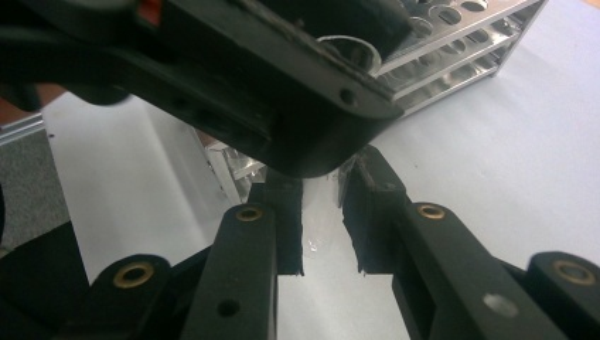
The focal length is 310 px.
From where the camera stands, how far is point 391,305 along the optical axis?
168 millimetres

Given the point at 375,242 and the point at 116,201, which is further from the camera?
the point at 116,201

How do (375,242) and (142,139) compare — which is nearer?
(375,242)

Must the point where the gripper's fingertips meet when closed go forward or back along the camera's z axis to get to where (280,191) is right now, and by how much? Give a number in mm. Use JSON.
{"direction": "back", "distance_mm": 34}

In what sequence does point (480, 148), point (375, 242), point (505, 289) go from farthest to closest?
point (480, 148) > point (375, 242) > point (505, 289)

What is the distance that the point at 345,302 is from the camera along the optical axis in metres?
0.17

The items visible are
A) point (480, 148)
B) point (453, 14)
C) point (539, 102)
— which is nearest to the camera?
point (453, 14)

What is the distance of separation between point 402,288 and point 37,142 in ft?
4.57

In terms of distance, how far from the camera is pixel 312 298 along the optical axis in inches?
6.68

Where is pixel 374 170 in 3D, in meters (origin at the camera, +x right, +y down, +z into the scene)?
(0.020, 0.000, 0.085)

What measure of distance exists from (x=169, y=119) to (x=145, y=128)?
0.02 metres

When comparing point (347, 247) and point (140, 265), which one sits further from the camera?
point (347, 247)

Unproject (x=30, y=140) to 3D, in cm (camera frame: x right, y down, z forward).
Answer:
(-95.6, -10.2, 108.4)

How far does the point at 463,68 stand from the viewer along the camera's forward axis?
9.40 inches

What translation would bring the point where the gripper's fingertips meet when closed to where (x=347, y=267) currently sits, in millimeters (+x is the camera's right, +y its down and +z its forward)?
(19, 50, 66)

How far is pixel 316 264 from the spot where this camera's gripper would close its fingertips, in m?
0.08

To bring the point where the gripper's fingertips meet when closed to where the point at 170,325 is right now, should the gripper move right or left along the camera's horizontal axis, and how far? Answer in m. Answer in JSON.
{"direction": "left", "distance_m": 0.034}

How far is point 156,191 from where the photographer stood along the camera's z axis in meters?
0.20

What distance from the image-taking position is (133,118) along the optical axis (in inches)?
9.27

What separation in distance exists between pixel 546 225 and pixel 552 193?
0.086ft

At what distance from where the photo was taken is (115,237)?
0.19 metres

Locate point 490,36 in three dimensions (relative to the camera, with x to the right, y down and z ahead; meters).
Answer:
(0.136, -0.096, 0.218)

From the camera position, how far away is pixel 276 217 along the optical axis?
80 mm

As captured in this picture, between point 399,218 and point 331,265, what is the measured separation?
111 mm

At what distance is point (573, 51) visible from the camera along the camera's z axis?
276 mm

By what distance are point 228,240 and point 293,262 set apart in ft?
0.08
